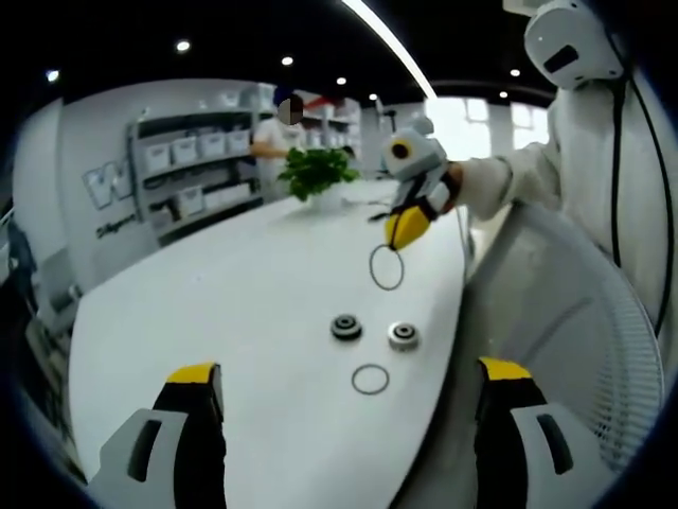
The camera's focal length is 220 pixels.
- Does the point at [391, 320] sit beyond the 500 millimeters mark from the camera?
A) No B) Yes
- A
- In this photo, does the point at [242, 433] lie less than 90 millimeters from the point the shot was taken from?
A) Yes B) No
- B
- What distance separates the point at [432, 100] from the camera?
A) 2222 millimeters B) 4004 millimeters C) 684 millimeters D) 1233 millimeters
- B
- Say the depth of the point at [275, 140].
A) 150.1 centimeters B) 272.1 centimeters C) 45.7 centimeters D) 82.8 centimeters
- A
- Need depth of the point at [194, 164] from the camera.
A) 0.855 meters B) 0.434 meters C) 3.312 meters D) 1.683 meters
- D
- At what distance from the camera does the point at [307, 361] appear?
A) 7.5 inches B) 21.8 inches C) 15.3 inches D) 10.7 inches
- D
